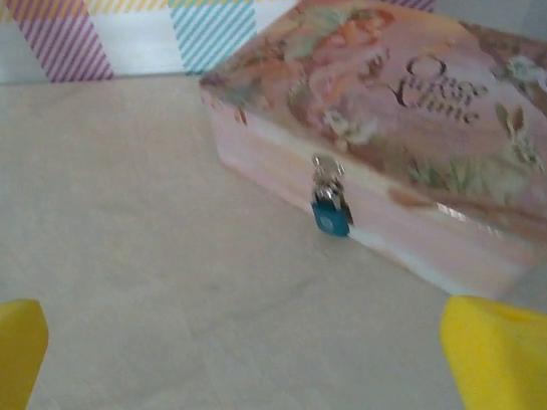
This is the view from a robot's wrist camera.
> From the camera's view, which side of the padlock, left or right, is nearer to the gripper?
left
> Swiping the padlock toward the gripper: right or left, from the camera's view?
left
